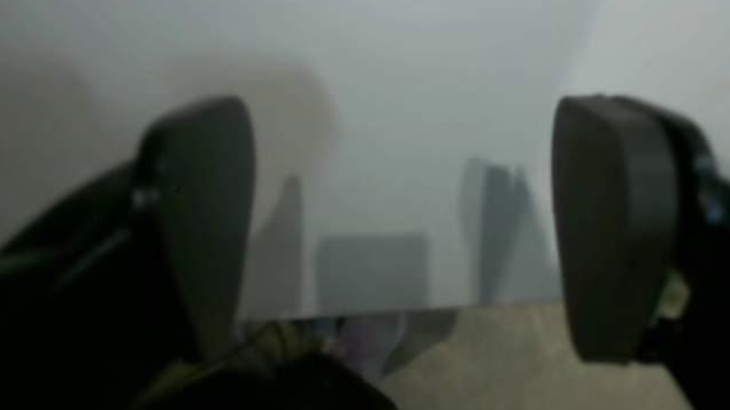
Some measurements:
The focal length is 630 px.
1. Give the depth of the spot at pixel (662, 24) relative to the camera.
16.6 cm
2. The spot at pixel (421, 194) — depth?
20.1 cm
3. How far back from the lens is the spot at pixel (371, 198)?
20.7 cm
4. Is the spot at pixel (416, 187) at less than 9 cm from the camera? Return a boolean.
false
